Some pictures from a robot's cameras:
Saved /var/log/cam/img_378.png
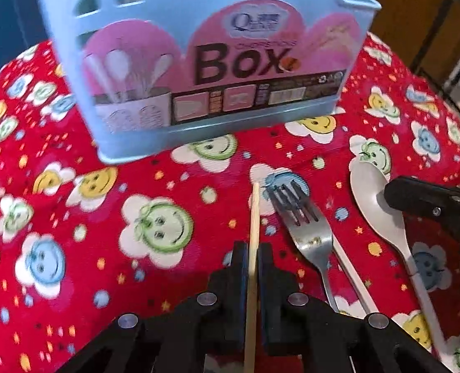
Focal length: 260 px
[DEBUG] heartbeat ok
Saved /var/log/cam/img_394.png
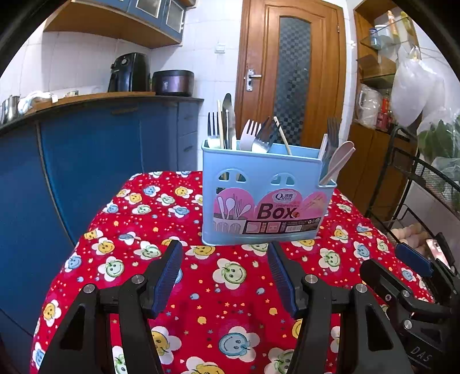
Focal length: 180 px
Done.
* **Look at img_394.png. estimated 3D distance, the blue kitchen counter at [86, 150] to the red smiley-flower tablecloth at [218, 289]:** 55.1 cm
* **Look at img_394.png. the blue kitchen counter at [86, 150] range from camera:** 41.6 cm
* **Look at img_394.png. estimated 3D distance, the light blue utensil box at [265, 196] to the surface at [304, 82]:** 134.4 cm
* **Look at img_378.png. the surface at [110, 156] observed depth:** 16.2 cm
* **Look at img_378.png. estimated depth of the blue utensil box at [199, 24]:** 9.6 cm
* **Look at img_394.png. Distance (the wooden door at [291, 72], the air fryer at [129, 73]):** 111.0 cm
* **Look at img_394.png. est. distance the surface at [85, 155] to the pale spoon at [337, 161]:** 63.6 cm
